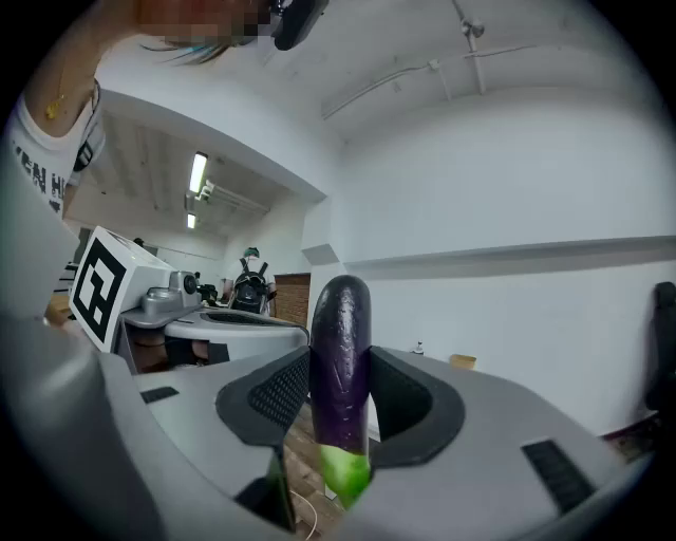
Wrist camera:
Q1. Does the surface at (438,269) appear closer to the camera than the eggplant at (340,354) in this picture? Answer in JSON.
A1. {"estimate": false}

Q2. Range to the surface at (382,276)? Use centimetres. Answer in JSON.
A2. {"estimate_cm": 146}

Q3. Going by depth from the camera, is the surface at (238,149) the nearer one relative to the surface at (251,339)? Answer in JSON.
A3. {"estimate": false}

